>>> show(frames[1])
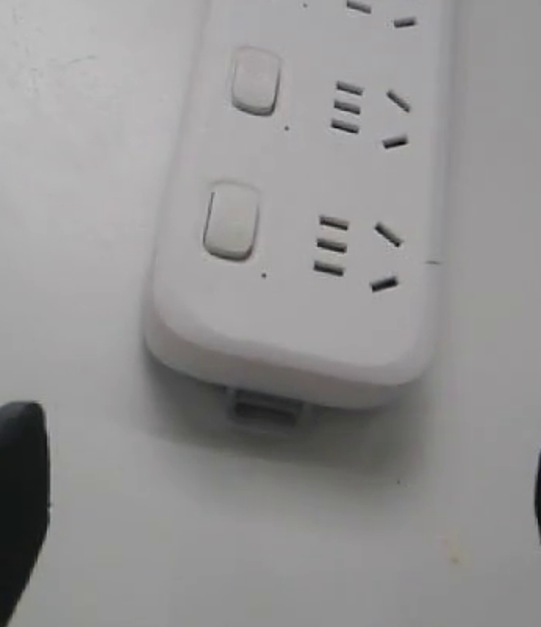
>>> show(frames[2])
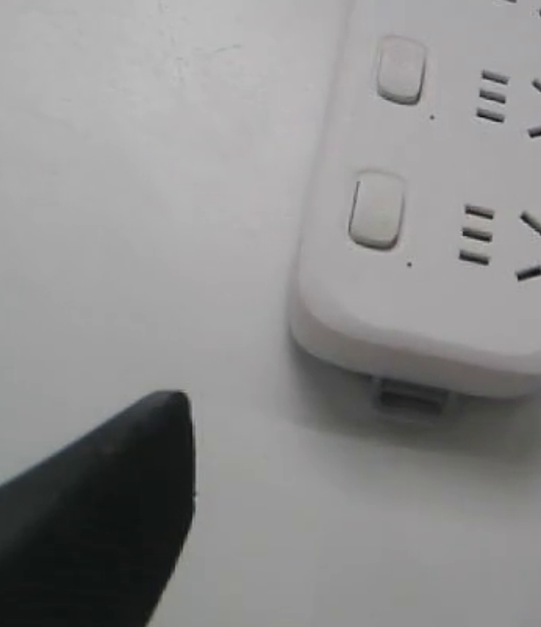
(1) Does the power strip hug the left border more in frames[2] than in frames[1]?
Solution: no
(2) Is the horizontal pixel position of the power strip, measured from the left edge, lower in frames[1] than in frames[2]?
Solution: yes
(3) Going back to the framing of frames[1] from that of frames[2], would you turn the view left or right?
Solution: right
